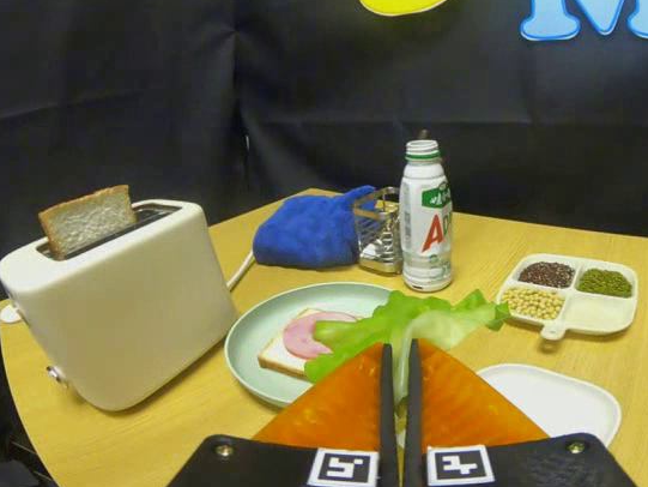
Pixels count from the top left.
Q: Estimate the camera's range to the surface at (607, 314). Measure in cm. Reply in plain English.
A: Maybe 33.2 cm.
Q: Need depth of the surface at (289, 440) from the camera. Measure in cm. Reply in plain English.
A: It's roughly 8.7 cm from the lens.
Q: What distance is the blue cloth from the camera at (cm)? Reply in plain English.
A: I'd estimate 59.7 cm.
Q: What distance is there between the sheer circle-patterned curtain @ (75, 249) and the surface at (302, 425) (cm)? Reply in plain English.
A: I don't see a sheer circle-patterned curtain.
